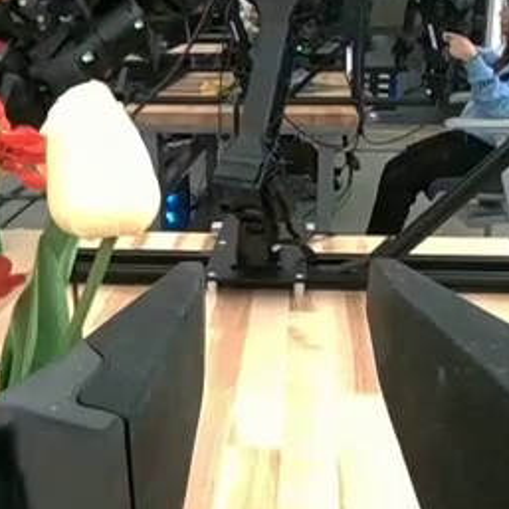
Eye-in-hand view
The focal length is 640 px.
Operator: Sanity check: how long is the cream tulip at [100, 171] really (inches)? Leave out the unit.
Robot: 2.0
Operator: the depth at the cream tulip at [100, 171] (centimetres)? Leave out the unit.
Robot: 20.0
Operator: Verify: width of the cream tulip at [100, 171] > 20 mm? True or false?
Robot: True
